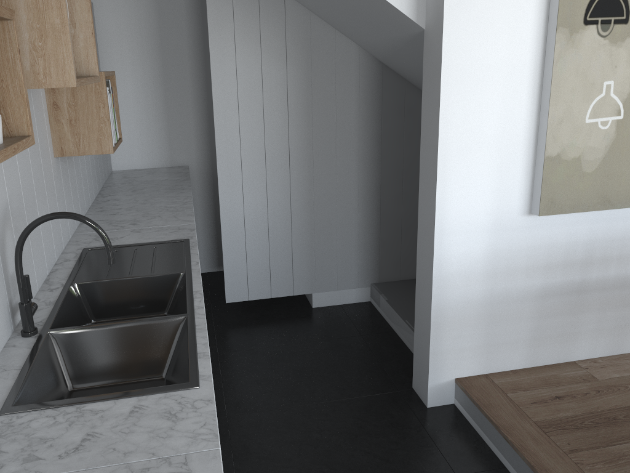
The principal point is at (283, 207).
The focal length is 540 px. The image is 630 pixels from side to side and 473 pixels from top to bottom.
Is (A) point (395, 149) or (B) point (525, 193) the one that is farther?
(A) point (395, 149)

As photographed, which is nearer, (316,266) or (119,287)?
(119,287)

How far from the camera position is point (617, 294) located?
2674 mm

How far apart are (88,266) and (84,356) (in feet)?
1.91

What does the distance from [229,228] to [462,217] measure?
1564 millimetres

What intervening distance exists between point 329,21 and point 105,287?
2059mm

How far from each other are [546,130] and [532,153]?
0.39 feet

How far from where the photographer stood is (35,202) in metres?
1.97

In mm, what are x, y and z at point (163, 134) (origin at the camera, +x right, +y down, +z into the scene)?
(-909, -548, 4099)

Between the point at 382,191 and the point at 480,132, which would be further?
the point at 382,191

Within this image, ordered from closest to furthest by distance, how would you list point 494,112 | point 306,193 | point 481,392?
point 494,112
point 481,392
point 306,193

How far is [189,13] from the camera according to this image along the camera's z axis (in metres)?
3.92

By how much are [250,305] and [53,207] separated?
6.10 feet

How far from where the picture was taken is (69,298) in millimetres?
1892

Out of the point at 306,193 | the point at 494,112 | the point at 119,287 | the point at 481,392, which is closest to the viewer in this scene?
the point at 119,287

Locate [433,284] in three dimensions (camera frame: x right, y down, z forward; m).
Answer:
(0.68, 0.35, 2.46)

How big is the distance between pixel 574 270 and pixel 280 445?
5.24 feet

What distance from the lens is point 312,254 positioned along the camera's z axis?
11.9 ft

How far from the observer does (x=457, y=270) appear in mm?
2470

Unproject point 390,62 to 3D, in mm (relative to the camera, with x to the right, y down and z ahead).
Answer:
(639, -870, 3269)

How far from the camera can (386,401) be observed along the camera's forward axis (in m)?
2.69

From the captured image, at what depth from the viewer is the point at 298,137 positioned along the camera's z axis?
3.41m

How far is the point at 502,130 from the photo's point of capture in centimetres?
234
